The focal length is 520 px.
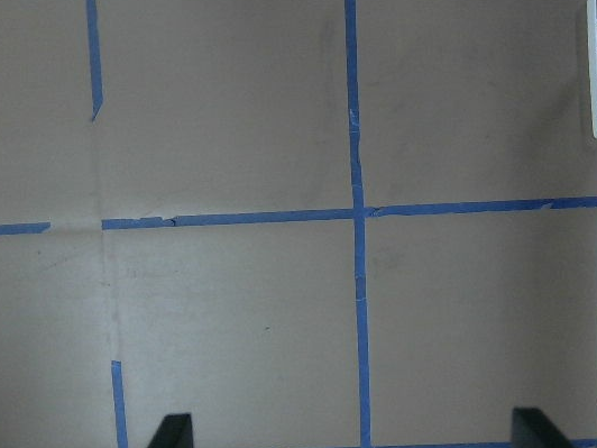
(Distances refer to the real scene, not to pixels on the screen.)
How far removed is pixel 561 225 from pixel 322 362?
0.874 feet

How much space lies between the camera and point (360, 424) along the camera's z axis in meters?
0.519

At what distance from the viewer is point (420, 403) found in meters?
0.514

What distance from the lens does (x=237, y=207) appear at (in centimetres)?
50.9

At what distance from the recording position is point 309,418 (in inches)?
20.51

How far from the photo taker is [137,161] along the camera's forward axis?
0.511 metres

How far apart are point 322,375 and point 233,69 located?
310 mm

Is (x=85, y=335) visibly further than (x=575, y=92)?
Yes

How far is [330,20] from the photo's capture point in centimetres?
49.2

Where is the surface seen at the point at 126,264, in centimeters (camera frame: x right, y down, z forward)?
(-17.0, 4.0, 51.9)

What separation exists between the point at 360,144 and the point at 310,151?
0.049 metres

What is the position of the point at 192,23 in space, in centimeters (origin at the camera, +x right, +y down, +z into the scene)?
(-10.0, -18.9, 49.8)

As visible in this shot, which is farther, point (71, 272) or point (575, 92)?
point (71, 272)

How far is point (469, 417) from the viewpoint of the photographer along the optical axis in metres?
0.512

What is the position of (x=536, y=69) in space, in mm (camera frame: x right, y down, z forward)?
(223, -145, 485)

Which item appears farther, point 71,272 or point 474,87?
point 71,272

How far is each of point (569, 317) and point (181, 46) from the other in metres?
0.455

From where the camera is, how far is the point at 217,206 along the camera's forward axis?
0.510m

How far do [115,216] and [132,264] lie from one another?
1.98 inches

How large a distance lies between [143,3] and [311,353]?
0.372 meters

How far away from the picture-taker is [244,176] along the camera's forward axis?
1.662ft
